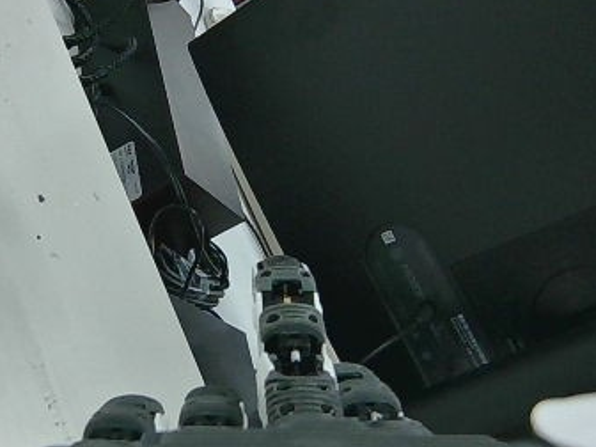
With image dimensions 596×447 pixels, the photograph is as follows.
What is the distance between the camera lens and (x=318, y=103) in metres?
0.545

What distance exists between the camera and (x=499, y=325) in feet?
1.694

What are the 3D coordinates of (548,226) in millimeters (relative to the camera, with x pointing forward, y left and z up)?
(497, -145, -1)

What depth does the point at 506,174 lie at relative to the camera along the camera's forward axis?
50.3 centimetres

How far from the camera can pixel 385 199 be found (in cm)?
53.2

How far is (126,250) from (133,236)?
14mm

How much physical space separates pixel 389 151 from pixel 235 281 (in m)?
0.155

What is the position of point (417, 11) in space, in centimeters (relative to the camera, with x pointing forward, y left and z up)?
(51.3, -7.3, 13.0)

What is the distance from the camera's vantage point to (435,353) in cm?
51.7

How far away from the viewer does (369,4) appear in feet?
1.726

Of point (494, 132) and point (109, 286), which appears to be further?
point (494, 132)

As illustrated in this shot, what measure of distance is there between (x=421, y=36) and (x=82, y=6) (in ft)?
0.748

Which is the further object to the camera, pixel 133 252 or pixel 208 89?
pixel 208 89

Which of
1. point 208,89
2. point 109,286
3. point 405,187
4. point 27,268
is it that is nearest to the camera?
point 27,268

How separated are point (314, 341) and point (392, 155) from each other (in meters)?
0.337

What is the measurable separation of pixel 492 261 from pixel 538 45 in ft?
0.426

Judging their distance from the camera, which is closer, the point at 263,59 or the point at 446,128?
the point at 446,128

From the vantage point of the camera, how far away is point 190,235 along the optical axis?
1.709 feet

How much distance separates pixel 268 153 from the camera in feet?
1.867

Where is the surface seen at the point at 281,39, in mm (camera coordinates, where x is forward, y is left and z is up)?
(559, 12, 125)

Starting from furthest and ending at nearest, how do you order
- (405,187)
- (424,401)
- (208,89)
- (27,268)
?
(208,89), (405,187), (424,401), (27,268)

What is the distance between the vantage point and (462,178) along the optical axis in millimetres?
513
